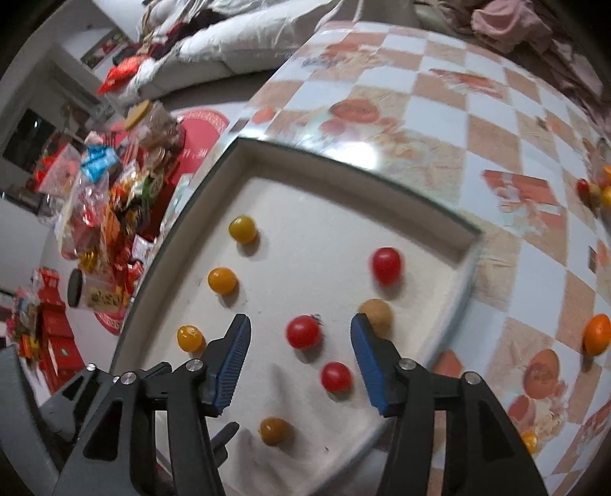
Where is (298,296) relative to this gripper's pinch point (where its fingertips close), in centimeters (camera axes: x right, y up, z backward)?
(-0.2, 1.1, -3.4)

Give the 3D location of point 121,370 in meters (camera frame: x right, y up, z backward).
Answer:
(-0.189, -0.117, -0.175)

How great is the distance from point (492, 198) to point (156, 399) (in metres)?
0.242

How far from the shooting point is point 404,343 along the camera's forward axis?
0.135 metres

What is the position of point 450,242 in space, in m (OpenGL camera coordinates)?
(0.104, 0.012, -0.138)

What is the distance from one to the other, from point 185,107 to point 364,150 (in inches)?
70.12

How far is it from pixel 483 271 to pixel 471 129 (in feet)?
0.469

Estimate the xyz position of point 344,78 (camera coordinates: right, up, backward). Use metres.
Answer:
(0.054, 0.221, -0.217)

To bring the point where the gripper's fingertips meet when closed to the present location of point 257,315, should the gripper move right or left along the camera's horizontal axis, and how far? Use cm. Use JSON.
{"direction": "left", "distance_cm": 3.2}

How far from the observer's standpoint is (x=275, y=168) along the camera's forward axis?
0.201 m

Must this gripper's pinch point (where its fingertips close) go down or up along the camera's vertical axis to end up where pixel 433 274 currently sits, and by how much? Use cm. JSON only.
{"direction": "up", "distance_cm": 2.7}

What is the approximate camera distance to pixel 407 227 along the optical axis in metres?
0.154

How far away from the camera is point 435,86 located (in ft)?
0.592

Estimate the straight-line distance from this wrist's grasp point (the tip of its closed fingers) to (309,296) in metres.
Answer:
0.035

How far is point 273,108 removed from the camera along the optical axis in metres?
0.232

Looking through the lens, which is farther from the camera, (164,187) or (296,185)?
(164,187)

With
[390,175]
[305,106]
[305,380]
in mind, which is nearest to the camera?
[305,380]

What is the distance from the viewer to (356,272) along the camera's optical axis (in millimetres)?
157

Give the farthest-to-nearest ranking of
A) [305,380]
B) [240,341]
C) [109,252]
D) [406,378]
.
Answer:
[109,252]
[305,380]
[240,341]
[406,378]

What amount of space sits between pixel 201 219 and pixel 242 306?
3.52 inches

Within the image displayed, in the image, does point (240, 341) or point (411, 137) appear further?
point (411, 137)

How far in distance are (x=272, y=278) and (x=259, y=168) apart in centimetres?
10.7

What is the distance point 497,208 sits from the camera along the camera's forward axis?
0.136 metres

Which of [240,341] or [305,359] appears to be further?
[305,359]

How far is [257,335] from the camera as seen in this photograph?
0.537ft

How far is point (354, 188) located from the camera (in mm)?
164

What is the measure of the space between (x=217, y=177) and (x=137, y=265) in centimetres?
38.5
